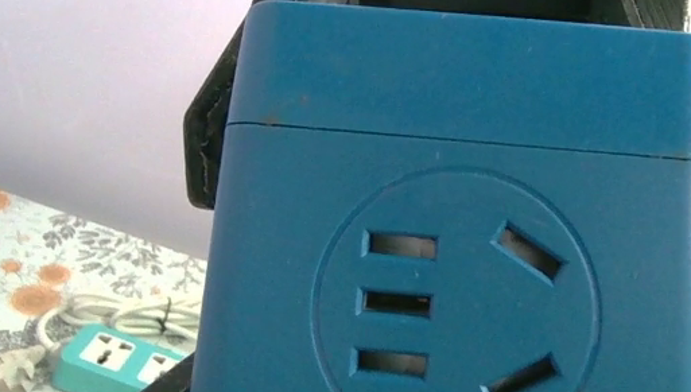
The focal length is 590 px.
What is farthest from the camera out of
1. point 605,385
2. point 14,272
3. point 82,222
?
point 82,222

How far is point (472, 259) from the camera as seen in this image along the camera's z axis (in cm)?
6.3

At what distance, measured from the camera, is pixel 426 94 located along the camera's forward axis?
2.62 inches

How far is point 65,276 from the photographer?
65.3 cm

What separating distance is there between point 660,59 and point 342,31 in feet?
0.124

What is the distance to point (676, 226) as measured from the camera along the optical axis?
0.060 metres

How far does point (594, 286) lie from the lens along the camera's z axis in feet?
0.200

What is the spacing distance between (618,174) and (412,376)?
0.104 feet

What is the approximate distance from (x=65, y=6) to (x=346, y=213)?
738 mm

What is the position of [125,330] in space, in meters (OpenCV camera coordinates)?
(-0.198, 0.122, 0.582)

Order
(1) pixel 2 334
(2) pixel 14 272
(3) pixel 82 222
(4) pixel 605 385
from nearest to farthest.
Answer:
(4) pixel 605 385, (1) pixel 2 334, (2) pixel 14 272, (3) pixel 82 222

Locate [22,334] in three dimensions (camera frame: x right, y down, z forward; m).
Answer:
(-0.284, 0.121, 0.575)

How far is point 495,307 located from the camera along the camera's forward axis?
63mm

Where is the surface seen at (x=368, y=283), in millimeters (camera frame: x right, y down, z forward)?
(3, 10, 65)

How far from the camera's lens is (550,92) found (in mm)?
64

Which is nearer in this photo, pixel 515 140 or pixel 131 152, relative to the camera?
pixel 515 140

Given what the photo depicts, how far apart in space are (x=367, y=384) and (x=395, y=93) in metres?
0.032

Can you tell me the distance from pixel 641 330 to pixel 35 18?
0.782m

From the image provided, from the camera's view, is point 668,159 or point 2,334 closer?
point 668,159

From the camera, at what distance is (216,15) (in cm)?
68.7

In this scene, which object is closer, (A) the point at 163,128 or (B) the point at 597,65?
(B) the point at 597,65

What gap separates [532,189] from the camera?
6.3 centimetres

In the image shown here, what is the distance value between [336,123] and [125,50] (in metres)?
0.711
